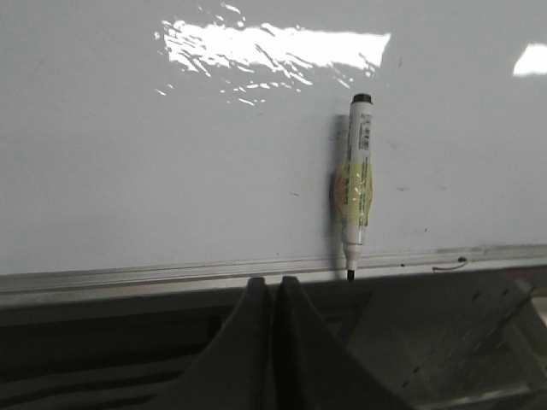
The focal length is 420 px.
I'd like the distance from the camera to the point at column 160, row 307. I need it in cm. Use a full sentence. The point at column 160, row 307 is at a depth of 27.4 cm.
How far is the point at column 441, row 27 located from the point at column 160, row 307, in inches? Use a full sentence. The segment joining the point at column 441, row 27 and the point at column 160, row 307 has a length of 12.0 in.
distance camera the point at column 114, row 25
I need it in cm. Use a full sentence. The depth of the point at column 114, row 25 is 27.3 cm.
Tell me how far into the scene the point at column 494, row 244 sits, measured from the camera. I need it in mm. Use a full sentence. The distance between the lens and the point at column 494, row 244 is 341 mm.
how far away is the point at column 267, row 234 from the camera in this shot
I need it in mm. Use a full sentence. The point at column 267, row 234 has a depth from the camera of 290 mm.
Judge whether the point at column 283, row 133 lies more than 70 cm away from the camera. no
